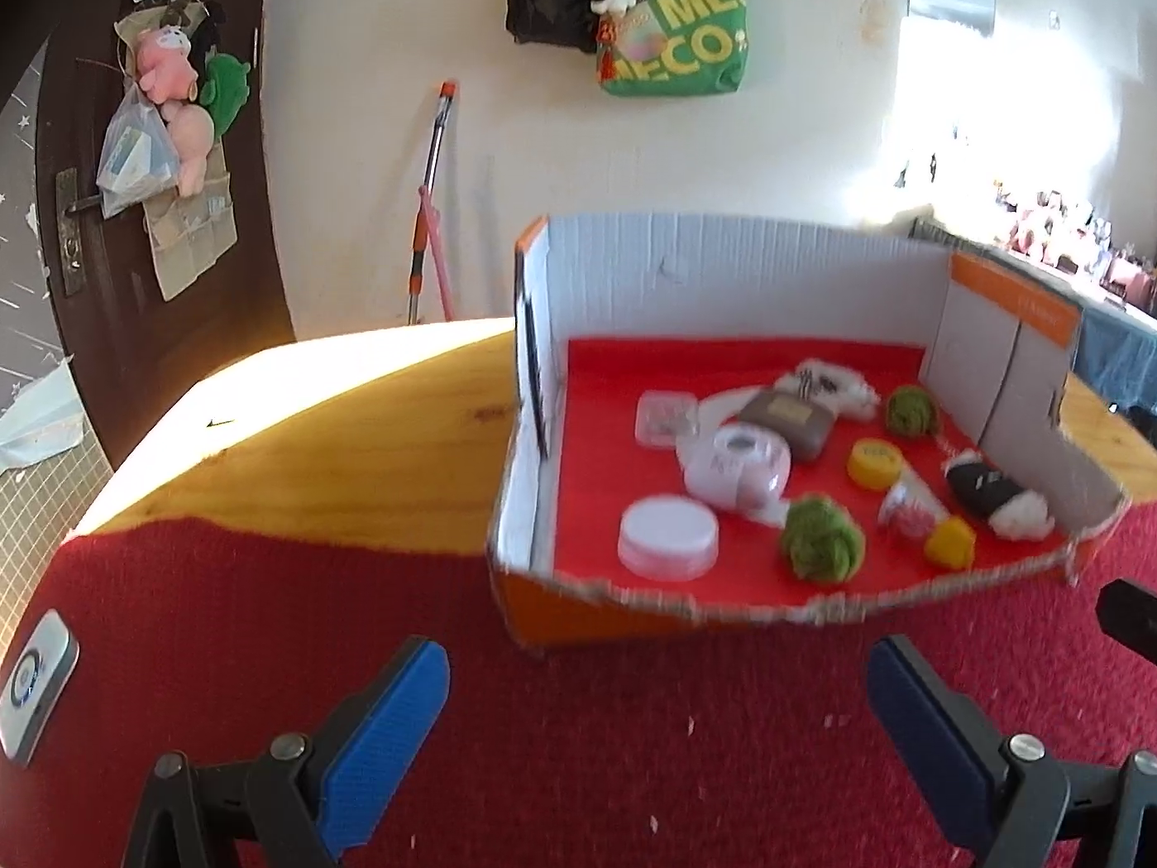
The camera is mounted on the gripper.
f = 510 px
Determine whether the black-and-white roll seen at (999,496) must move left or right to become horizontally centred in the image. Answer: left
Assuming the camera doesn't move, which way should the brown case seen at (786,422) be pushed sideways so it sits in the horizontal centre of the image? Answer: left
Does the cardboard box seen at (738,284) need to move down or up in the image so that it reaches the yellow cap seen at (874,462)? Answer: down
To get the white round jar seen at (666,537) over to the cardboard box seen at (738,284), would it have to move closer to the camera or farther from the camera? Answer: farther
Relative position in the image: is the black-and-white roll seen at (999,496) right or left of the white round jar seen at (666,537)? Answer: right
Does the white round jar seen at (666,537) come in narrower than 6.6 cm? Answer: yes
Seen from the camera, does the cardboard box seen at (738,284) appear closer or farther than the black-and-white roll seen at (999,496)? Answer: farther
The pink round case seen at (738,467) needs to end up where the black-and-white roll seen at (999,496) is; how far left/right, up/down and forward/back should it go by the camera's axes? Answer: right by 13.0 cm; down by 1.2 cm; back by 1.0 cm
